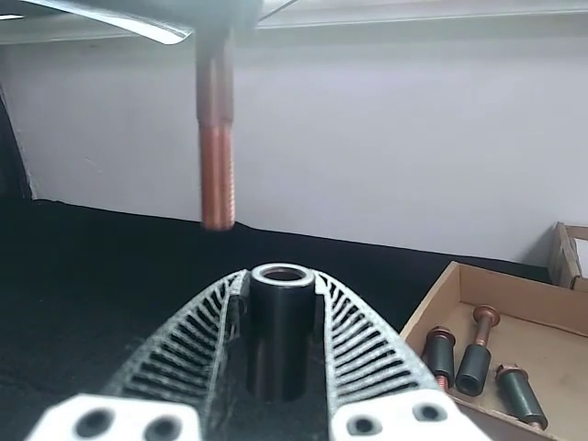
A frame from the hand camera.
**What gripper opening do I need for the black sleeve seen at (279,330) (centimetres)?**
1.8 centimetres

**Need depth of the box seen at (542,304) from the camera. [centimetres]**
34.8 centimetres

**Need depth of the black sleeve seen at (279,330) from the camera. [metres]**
0.120 metres

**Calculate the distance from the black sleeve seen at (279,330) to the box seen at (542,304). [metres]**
0.316 metres

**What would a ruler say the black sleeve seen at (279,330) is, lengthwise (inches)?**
1.6 inches

